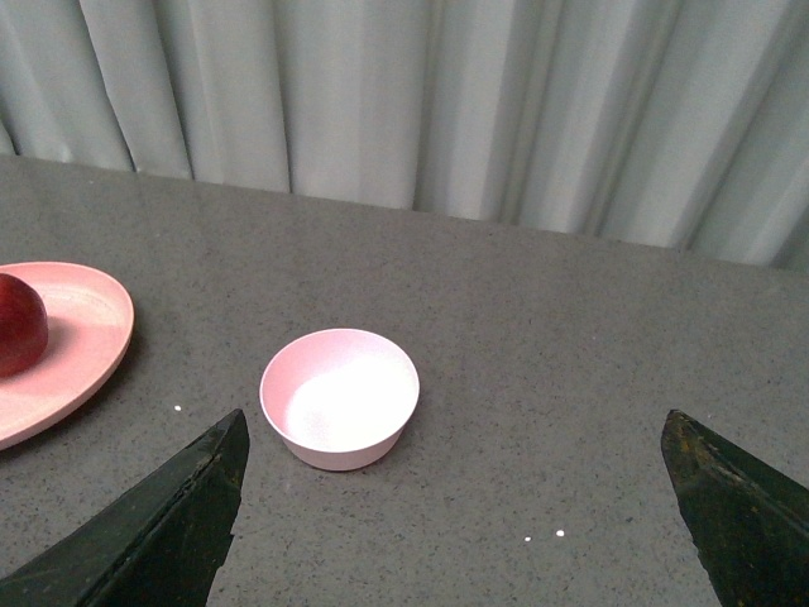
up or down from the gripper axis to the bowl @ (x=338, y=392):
down
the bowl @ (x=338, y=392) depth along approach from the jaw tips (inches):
10.4
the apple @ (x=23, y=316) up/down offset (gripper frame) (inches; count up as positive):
-5.4
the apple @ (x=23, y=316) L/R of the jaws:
left
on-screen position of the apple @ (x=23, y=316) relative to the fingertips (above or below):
above
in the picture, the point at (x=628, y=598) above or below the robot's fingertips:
below
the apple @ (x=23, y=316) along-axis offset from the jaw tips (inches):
10.7
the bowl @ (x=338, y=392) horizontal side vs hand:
left
